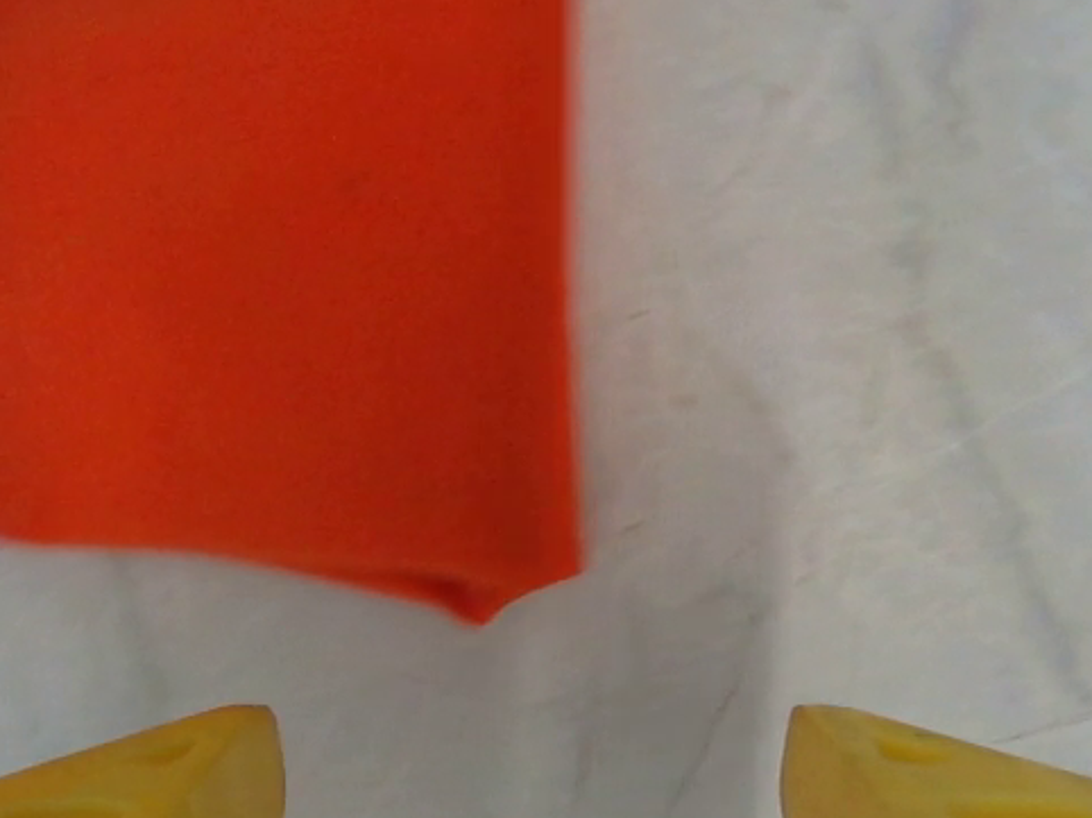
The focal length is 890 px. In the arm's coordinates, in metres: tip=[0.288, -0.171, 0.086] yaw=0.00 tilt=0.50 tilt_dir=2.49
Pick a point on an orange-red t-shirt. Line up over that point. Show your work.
Orange-red t-shirt: at (200, 214)
Going straight down, the gripper lands at: (685, 565)
Gap right in the image ≈ -0.095 m
Gap up in the image ≈ 0.063 m
Image right, in the arm's axes = (cos(yaw), sin(yaw)) = (cos(0.00), sin(0.00)) = (1.000, 0.000)
Image up, in the arm's axes = (-sin(yaw), cos(yaw)) = (0.000, 1.000)
Move = gap right × image right + gap up × image up = -0.095 × (1.000, 0.000) + 0.063 × (0.000, 1.000) = (-0.095, 0.063) m
New position = tip + move = (0.288, -0.171) + (-0.095, 0.063) = (0.193, -0.108) m
Distance to move = √((-0.095)² + 0.063²) = 0.114 m
Already lined up (within 0.02 m)? 0.114 ≥ 0.02, so no
